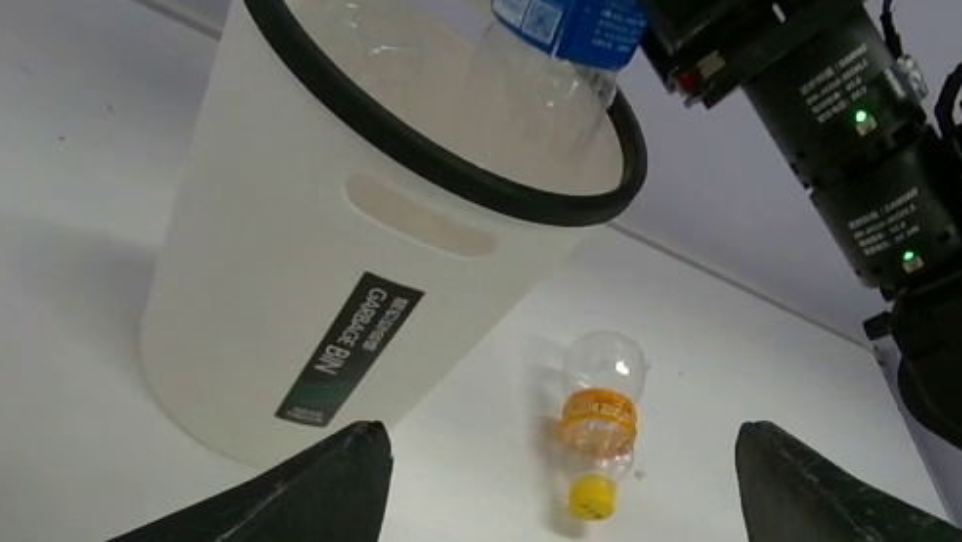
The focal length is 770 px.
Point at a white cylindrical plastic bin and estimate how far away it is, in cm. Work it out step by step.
Pixel: (343, 253)
Opposite edges: (215, 69), (476, 342)
Size in the image = √((476 - 215)² + (342 - 69)²) = 378 px
Real size ≈ 16.0 cm
Depth = focal length · real size / size in the image = 770 · 16.0 / 378 = 32.6 cm
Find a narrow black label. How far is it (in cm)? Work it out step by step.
Pixel: (378, 310)
Opposite edges: (325, 338), (369, 367)
Size in the image = √((369 - 325)² + (367 - 338)²) = 53 px
Real size ≈ 2.5 cm
Depth = focal length · real size / size in the image = 770 · 2.5 / 53 = 36.3 cm
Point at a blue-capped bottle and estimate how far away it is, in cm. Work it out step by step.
Pixel: (566, 32)
Opposite edges: (494, 10), (630, 57)
Size in the image = √((630 - 494)² + (57 - 10)²) = 144 px
Real size ≈ 6.1 cm
Depth = focal length · real size / size in the image = 770 · 6.1 / 144 = 32.6 cm
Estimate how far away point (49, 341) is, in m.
0.397
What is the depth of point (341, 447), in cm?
12.3
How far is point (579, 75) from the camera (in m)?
0.329
